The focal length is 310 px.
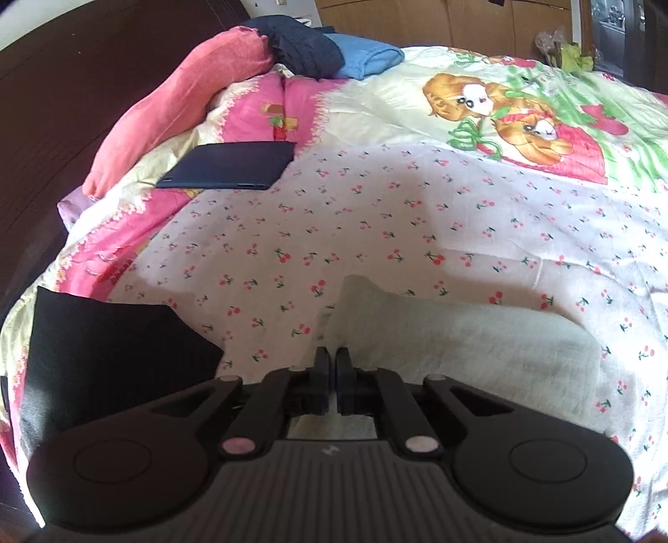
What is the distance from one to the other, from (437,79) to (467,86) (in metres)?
0.068

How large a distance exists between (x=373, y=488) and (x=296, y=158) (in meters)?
0.476

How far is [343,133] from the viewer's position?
446mm

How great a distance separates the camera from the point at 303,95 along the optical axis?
564 millimetres

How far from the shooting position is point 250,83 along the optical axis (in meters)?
0.608

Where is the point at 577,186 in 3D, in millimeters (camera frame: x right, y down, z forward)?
(329, -123, 298)

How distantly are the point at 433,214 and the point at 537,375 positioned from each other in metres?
0.205

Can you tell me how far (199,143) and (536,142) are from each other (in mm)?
640

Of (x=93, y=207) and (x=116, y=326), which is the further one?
(x=93, y=207)

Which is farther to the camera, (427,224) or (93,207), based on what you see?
(93,207)

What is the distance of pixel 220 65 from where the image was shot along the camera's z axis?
0.532 m

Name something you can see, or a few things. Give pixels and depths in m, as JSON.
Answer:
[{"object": "bed", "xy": [418, 217], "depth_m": 0.305}]

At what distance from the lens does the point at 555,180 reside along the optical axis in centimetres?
31.5

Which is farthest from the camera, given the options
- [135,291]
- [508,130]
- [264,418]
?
[508,130]

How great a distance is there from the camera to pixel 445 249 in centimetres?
26.7

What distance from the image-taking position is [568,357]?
0.468ft

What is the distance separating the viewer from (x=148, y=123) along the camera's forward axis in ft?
1.509

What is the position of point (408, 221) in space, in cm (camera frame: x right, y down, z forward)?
(8.1, -5.9, 30.5)
